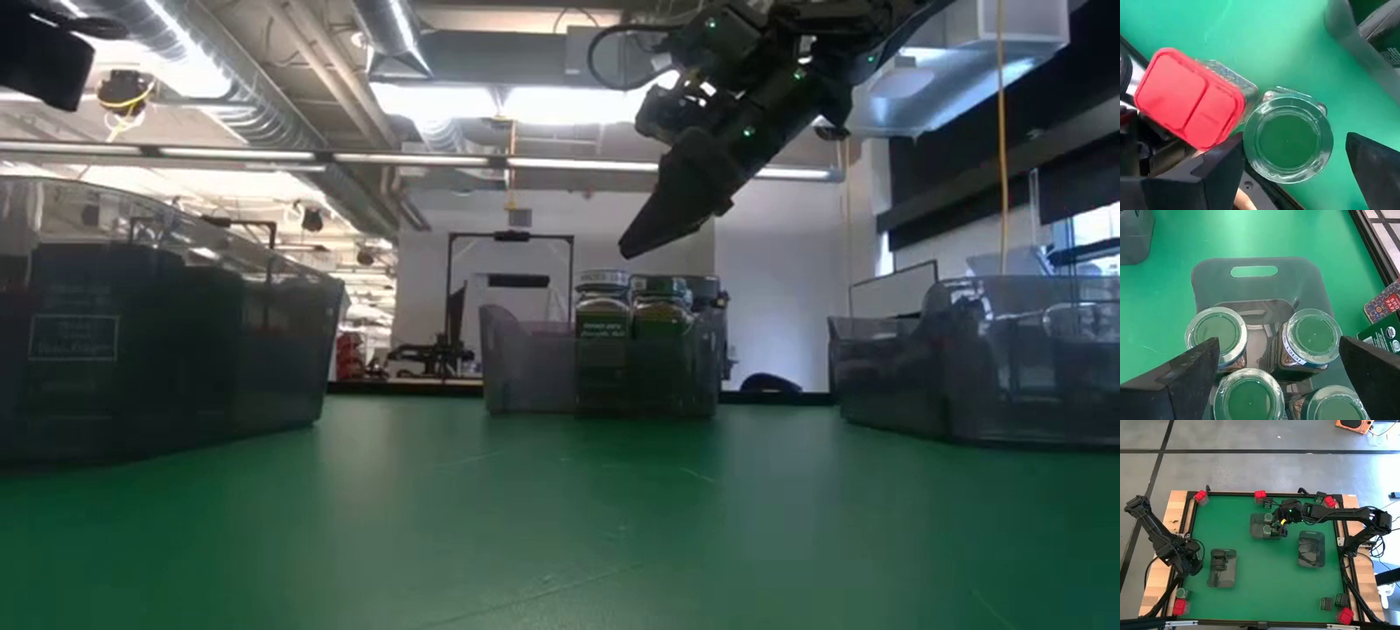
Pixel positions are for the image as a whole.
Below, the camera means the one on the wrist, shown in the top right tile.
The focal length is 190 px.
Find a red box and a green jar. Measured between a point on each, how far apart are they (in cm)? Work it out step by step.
Red box: pixel (1190, 105), depth ~ 11.9 cm
Green jar: pixel (1287, 139), depth ~ 9.9 cm
Difference in the image plane ~ 6.2 cm
Depth difference = 11.9 - 9.9 = 2.0 cm
Straight-line distance = sqrt(difference in the image plane**2 + depth difference**2) = sqrt(6.2**2 + 2.0**2) = 6.5 cm
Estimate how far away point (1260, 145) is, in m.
0.100
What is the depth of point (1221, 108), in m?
0.118
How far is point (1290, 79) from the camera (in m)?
0.195
